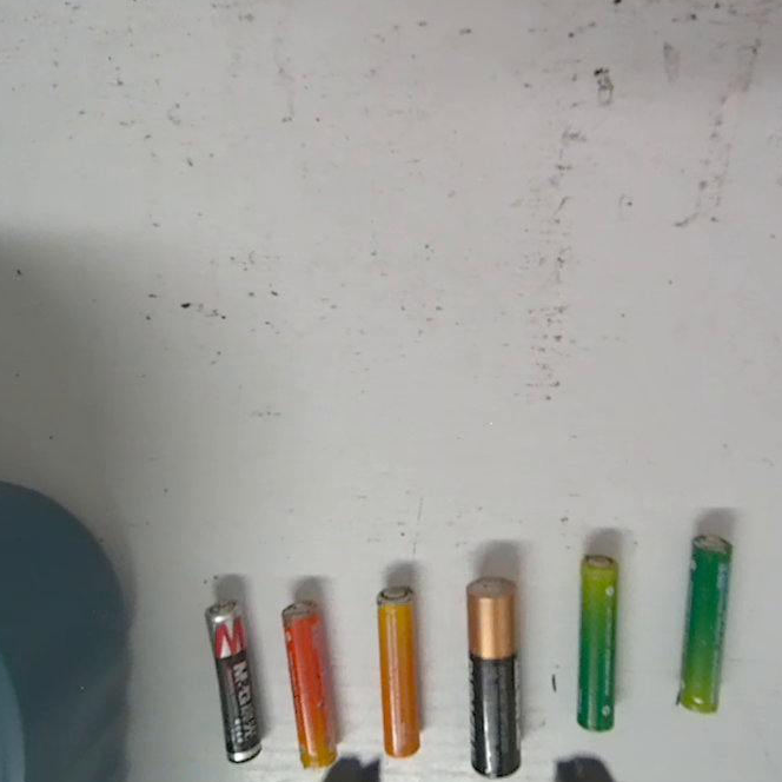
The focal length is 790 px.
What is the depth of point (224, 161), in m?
0.22
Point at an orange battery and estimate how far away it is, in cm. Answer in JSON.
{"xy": [393, 608], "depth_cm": 21.8}
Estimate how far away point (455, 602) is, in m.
0.23
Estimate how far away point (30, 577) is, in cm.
19.5
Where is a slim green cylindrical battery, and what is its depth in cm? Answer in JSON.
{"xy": [598, 574], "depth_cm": 21.1}
